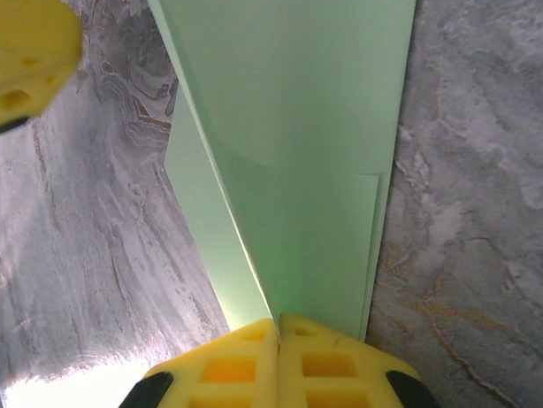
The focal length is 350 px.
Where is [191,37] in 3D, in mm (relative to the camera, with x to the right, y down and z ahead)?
(-32, -67, 139)

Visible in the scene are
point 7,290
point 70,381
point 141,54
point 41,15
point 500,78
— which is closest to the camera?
point 500,78

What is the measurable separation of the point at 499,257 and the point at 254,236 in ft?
0.213

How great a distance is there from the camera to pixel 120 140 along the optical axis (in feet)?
0.579

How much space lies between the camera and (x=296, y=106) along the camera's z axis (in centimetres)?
10.2

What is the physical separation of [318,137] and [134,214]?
0.340ft

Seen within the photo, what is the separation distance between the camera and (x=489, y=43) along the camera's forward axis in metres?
0.071

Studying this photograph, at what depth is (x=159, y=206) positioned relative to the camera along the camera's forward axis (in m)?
0.149

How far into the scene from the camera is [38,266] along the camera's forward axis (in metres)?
0.245

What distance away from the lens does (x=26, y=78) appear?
10.2cm

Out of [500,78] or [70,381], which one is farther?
[70,381]

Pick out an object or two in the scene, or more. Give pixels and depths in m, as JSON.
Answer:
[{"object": "folded layers", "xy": [301, 167], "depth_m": 0.100}]

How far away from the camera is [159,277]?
14.5 cm

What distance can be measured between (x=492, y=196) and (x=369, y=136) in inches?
1.23

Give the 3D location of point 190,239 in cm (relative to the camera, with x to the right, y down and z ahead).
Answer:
(-3.1, 1.4, 13.3)

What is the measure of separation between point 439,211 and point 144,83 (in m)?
0.145

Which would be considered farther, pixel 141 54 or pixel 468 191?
pixel 141 54

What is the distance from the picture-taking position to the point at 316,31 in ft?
0.320
